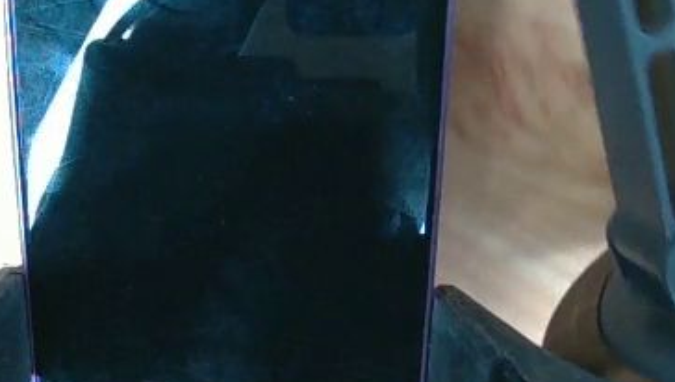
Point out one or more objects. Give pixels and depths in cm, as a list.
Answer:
- phone (230, 203): 13.2 cm

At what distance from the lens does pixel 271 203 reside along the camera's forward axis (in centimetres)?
13.3

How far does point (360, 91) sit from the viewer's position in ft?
0.423

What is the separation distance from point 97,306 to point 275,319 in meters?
0.031

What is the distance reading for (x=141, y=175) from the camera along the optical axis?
13.0 cm

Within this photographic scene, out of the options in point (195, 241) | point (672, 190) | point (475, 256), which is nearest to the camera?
point (672, 190)

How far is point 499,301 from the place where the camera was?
0.539 feet

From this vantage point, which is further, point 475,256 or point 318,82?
point 475,256

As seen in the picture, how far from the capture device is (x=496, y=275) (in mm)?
162

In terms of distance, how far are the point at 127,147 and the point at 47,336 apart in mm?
38

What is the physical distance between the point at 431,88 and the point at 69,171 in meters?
0.061

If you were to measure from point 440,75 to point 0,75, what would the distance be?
7.7cm

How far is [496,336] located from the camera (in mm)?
110

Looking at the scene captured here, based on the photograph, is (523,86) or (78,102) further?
(523,86)

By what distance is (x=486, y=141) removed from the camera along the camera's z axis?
15.1 centimetres

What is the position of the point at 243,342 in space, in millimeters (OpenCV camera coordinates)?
(-17, 27, 139)

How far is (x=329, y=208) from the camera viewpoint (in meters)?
0.134

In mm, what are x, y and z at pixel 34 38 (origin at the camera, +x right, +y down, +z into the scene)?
(-48, -24, 122)
